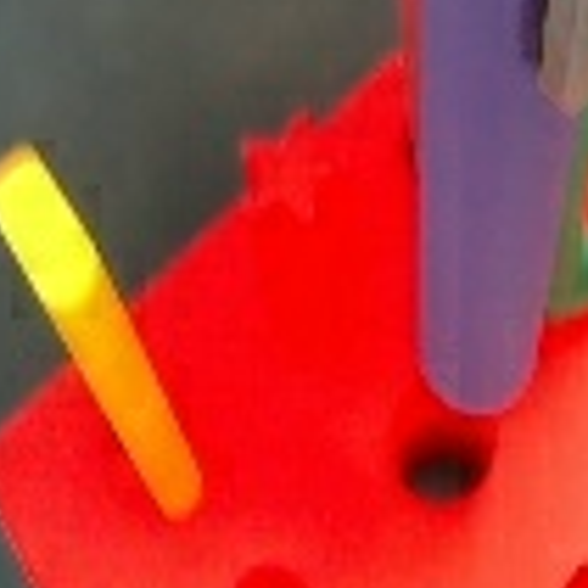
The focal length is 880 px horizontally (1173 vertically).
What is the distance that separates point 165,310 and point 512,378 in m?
0.14

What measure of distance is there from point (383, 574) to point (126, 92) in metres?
0.18

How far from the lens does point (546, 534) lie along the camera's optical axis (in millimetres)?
277

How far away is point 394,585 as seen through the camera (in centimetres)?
28.0

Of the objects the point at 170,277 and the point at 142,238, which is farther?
the point at 142,238

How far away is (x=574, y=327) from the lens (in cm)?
30.2

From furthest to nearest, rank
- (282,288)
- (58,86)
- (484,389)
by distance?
(58,86)
(282,288)
(484,389)

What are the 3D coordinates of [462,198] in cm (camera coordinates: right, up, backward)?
(3.6, 1.5, -18.3)

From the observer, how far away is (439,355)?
23.2cm

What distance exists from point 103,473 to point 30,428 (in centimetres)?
3.0

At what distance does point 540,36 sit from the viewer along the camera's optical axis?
14.9cm

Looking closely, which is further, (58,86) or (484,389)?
(58,86)

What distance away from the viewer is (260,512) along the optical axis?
0.975ft

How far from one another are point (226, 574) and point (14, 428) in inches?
3.43

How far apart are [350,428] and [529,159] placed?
145 millimetres

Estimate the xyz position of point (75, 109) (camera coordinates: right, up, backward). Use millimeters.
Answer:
(-85, 56, -363)

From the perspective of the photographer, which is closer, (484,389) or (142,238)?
(484,389)

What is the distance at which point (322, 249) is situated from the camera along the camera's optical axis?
0.29 m

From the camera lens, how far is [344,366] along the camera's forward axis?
313 mm

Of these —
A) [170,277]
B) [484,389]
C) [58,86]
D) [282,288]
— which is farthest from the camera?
[58,86]

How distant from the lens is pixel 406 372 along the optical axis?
307 mm

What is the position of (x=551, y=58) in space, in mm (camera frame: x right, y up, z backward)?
(41, 28, -136)
